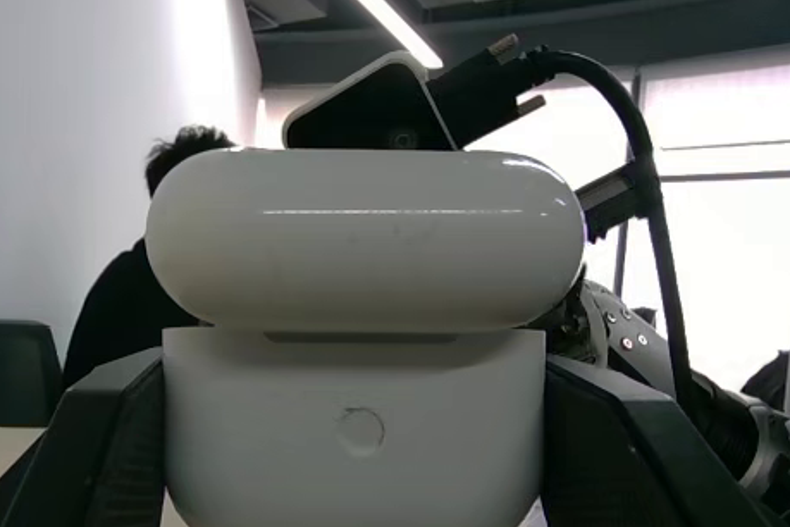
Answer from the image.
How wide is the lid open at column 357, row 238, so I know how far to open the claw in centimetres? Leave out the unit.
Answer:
2.1
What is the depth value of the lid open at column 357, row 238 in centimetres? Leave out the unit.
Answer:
7.5
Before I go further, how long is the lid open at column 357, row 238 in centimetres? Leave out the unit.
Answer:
5.1
